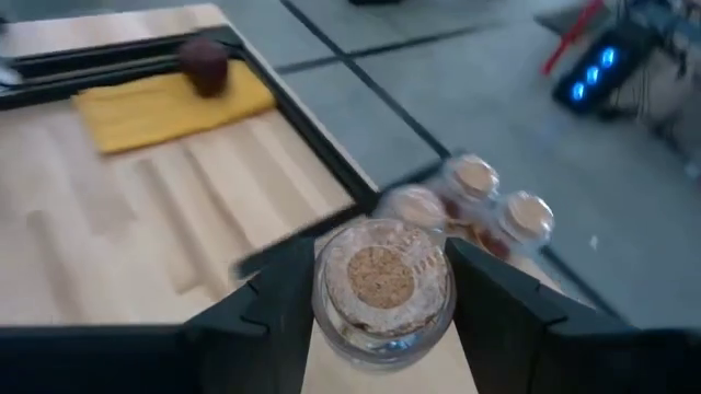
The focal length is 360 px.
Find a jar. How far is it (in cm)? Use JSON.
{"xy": [383, 299], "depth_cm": 8.5}
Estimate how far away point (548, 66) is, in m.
2.563
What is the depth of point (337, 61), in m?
2.023
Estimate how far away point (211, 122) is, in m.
0.478
